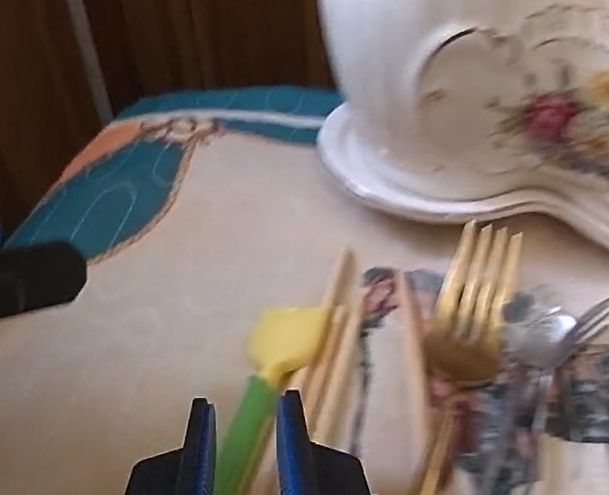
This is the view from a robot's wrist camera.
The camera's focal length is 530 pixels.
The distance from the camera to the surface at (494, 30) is 139 millimetres.
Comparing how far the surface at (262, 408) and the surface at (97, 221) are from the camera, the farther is the surface at (97, 221).
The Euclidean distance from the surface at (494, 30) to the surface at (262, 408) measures 130 millimetres.
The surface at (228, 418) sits 153 millimetres from the camera.
